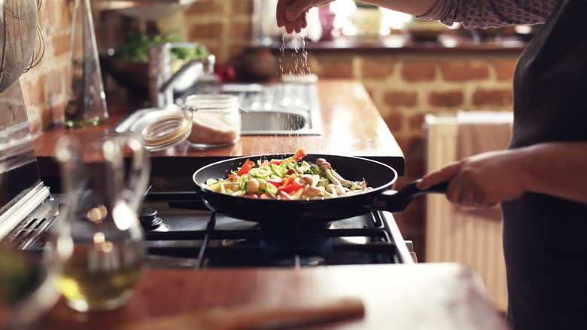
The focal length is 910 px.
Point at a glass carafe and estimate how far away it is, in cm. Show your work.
Position in the image: (100, 219)
Edges: (94, 310), (103, 136)
Size in pixels = sqrt((103 - 94)**2 + (310 - 136)**2) = 174 px
Actual size ~ 18.7 cm
Depth = focal length * actual size / size in pixels = 910 * 18.7 / 174 = 97.8 cm
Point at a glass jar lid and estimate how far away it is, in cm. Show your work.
Position in the image: (166, 132)
Edges: (143, 140), (191, 123)
Size in pixels = sqrt((191 - 143)**2 + (140 - 123)**2) = 51 px
Actual size ~ 8.7 cm
Depth = focal length * actual size / size in pixels = 910 * 8.7 / 51 = 155.2 cm
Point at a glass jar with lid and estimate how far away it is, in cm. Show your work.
Position in the image: (213, 120)
Edges: (189, 96), (235, 141)
Size in pixels = sqrt((235 - 189)**2 + (141 - 96)**2) = 64 px
Actual size ~ 11.5 cm
Depth = focal length * actual size / size in pixels = 910 * 11.5 / 64 = 163.5 cm
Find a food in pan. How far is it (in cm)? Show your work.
Position in the image: (287, 179)
Edges: (202, 184), (366, 182)
Size in pixels = sqrt((366 - 202)**2 + (184 - 182)**2) = 164 px
Actual size ~ 23.4 cm
Depth = focal length * actual size / size in pixels = 910 * 23.4 / 164 = 129.8 cm
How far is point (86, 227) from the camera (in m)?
0.983
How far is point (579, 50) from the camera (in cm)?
120.1
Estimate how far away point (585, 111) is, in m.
1.189
